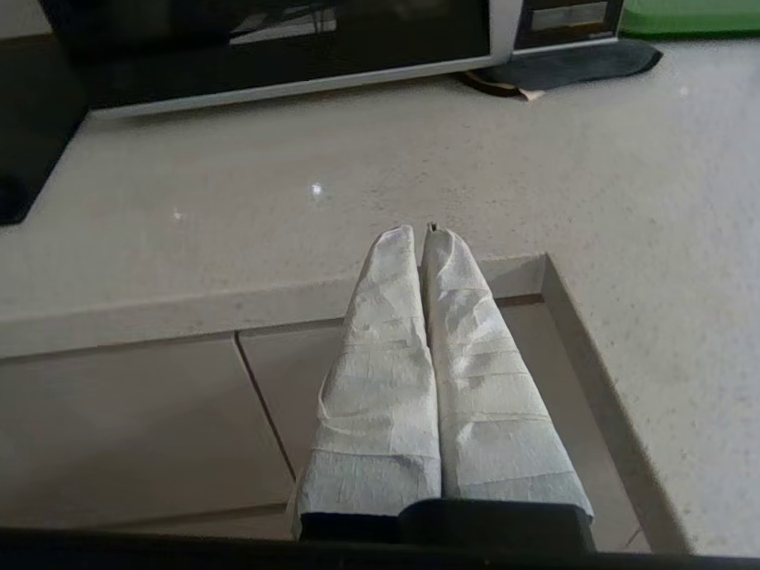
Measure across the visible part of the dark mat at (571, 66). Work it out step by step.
Physical size ≈ 18.2 cm
Opposite edges: (477, 80), (662, 54)
Size in pixels = √((662 − 477)² + (80 − 54)²) = 187 px
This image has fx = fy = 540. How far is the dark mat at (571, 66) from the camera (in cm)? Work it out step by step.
Depth = focal length × physical size / size in pixels = 540 × 18.2 / 187 = 52.6 cm
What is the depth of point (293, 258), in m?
0.360
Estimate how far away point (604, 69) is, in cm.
49.8
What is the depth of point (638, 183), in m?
0.389
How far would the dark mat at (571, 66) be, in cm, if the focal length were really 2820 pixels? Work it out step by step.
Depth = focal length × physical size / size in pixels = 2820 × 18.2 / 187 = 274.5 cm
